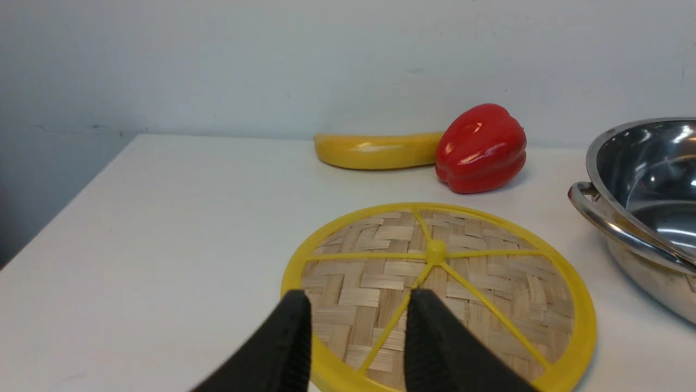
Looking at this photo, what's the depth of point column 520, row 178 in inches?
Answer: Its depth is about 19.6 inches.
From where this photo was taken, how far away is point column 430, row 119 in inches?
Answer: Estimated at 21.5 inches.
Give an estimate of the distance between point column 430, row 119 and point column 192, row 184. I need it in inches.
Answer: Somewhere around 10.3 inches.
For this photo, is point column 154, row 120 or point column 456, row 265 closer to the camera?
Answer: It's point column 456, row 265.
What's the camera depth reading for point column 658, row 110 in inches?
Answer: I'd estimate 20.6 inches.
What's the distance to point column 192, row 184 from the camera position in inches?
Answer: Roughly 18.8 inches from the viewpoint.
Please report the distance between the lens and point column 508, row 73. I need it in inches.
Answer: About 20.1 inches.
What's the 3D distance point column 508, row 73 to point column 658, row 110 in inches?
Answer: It comes to 6.6 inches.
